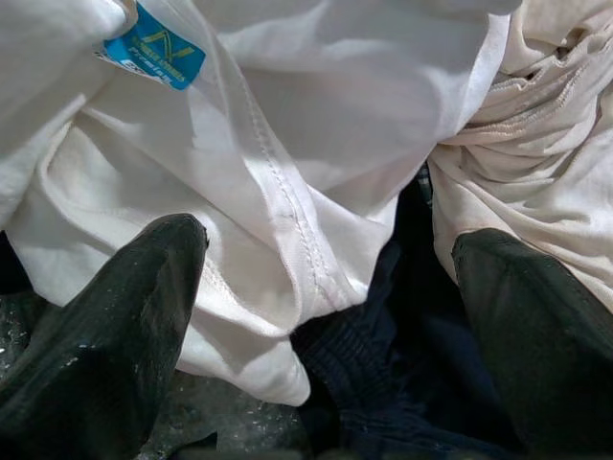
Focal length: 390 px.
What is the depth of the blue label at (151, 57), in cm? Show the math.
True span ≈ 1.9 cm
Edges: (139, 74), (172, 31)
Span in pixels = √((172 − 139)² + (74 − 31)²) = 54 px
Depth = focal length × true span / span in pixels = 390 × 1.9 / 54 = 13.7 cm
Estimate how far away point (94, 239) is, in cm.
14.0
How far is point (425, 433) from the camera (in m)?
0.17
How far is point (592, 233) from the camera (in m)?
0.19
